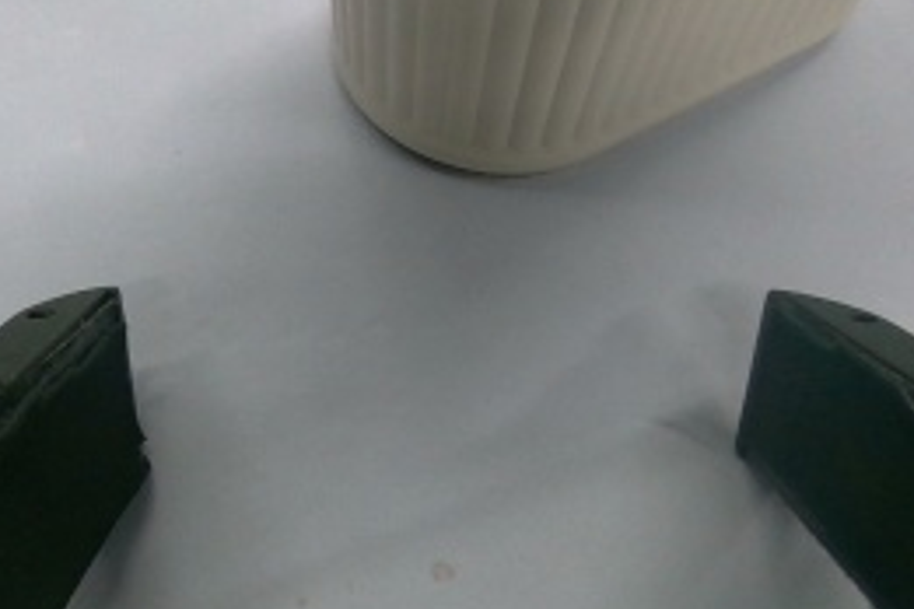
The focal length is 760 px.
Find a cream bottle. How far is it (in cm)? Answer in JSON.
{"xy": [579, 29], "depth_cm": 9.6}
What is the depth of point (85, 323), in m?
0.082
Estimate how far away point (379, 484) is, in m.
0.101
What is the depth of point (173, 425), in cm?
10.4
